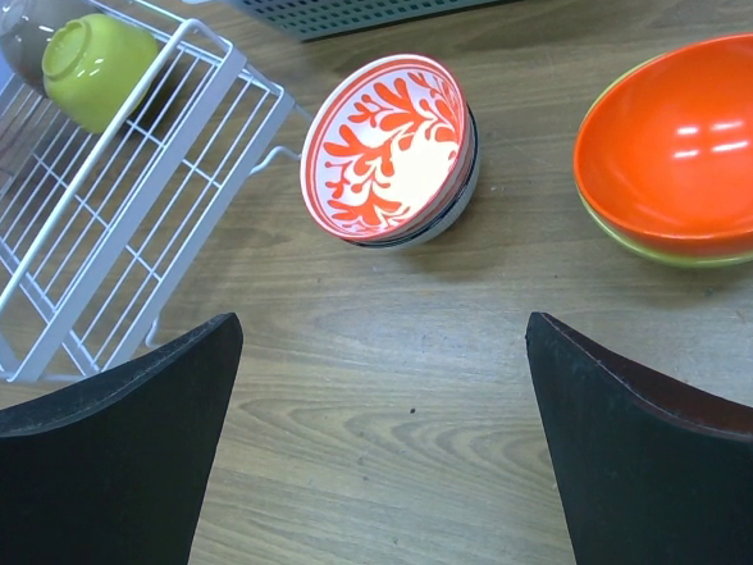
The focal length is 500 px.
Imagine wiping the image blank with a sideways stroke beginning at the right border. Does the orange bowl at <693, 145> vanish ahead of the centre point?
Yes
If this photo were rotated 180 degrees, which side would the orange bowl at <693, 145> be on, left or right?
Left
